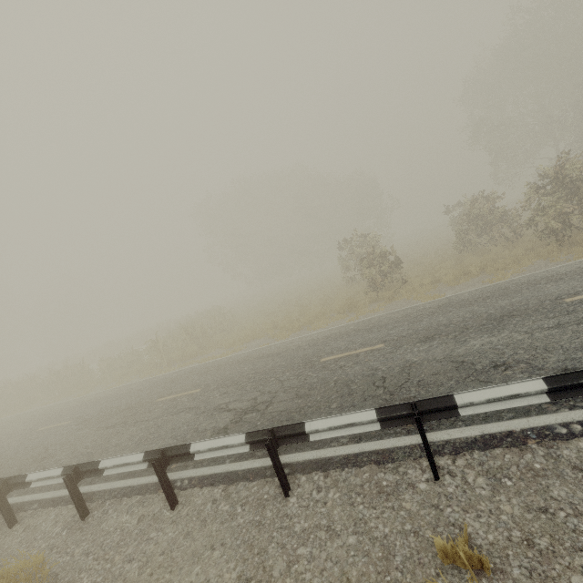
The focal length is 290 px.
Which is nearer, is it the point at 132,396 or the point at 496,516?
the point at 496,516

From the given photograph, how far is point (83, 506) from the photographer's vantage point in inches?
209

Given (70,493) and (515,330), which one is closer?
(70,493)

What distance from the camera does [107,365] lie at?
18.8m

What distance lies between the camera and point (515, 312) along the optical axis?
6.86 metres

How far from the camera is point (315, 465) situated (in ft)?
14.6

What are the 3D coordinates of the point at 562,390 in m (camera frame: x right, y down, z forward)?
(3.17, 1.16, 3.41)

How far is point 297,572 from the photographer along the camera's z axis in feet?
10.3

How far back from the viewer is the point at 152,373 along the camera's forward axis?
51.3 feet

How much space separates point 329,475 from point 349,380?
2445 mm

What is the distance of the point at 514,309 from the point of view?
7.09 metres

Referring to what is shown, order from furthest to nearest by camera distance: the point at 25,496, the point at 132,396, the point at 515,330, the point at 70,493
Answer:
the point at 132,396
the point at 25,496
the point at 515,330
the point at 70,493

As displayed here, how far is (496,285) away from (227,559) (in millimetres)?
10318

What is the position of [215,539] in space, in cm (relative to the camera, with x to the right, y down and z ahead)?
(-102, 332, 390)

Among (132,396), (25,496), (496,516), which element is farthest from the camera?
(132,396)

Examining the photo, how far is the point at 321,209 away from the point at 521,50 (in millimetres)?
23667

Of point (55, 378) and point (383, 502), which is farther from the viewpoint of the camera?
point (55, 378)

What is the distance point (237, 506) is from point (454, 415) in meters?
3.35

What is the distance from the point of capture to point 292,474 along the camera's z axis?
178 inches
